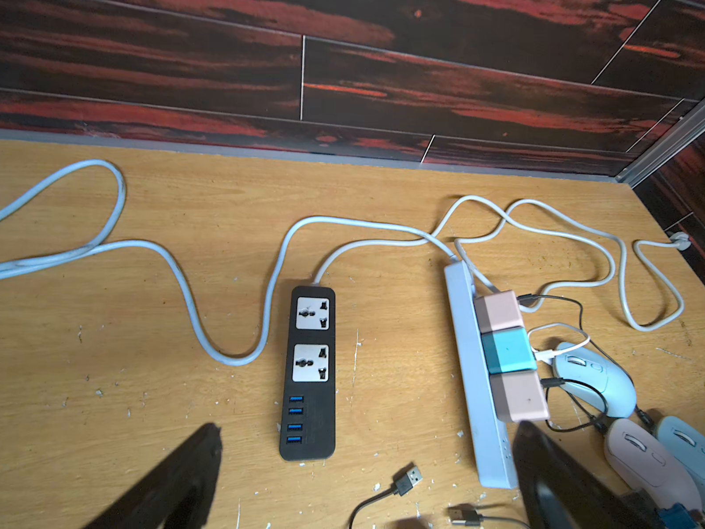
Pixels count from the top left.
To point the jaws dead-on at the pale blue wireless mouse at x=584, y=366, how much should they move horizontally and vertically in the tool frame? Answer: The alignment correction needed for the pale blue wireless mouse at x=584, y=366 in the gripper's own frame is 26.7 cm to the right and 17.1 cm down.
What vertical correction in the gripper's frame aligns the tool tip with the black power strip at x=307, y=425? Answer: In the tool frame, the vertical correction needed to align with the black power strip at x=307, y=425 is 14.8 cm down.
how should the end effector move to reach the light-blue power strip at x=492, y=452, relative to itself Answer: Head 12.1 cm to the right, 17.7 cm down and 10.9 cm forward.
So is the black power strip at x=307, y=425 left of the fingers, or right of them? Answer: Going by the photo, left.
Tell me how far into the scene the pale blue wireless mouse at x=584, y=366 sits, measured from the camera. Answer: Its depth is about 35.6 cm.
